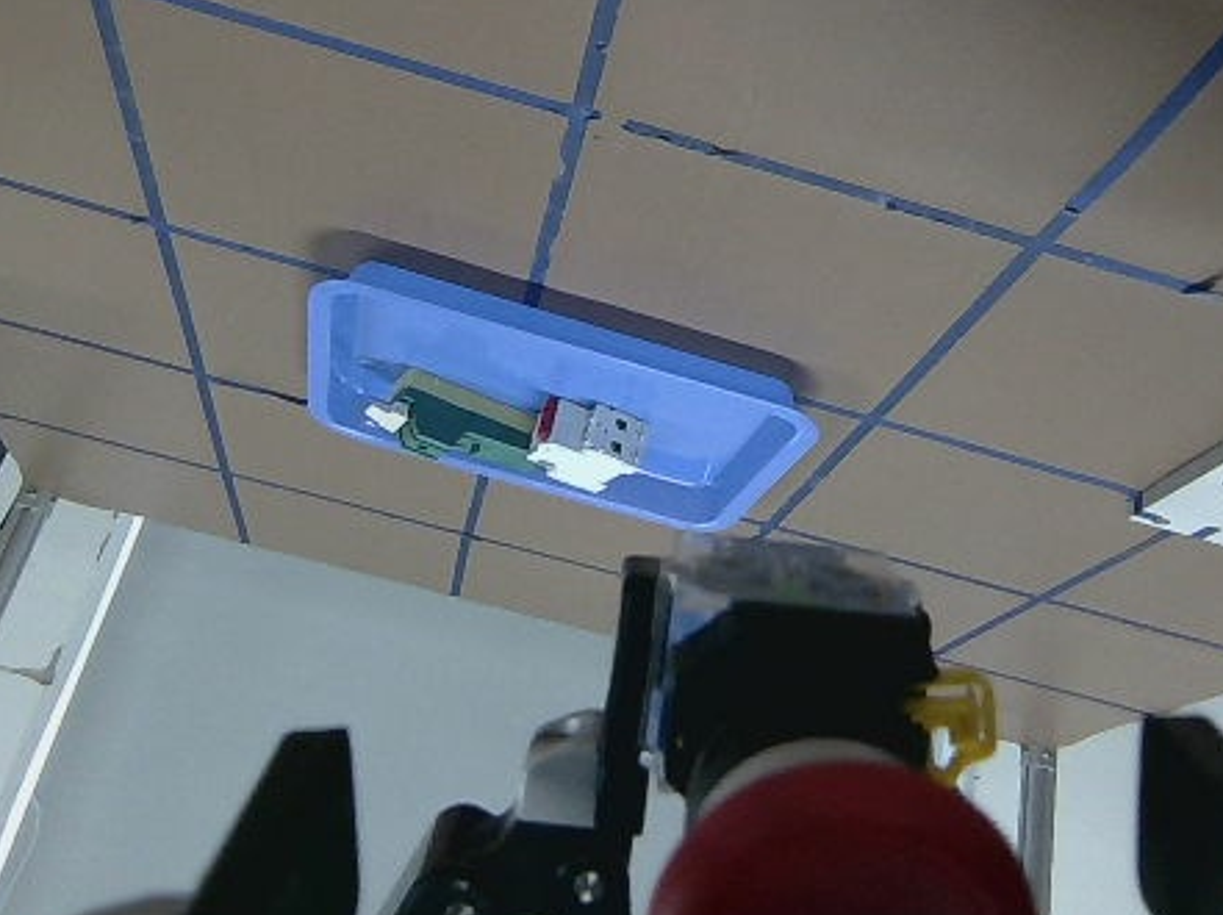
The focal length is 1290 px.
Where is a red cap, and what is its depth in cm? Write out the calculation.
Location: (855, 855)
Edge pixels: (675, 856), (1013, 856)
Apparent span = 1013 - 675 = 338 px
Real span ≈ 3.7 cm
Depth = focal length · real span / apparent span = 1290 · 3.7 / 338 = 14.1 cm
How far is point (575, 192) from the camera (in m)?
0.69
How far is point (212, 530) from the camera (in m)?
1.41
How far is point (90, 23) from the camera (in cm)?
64.1
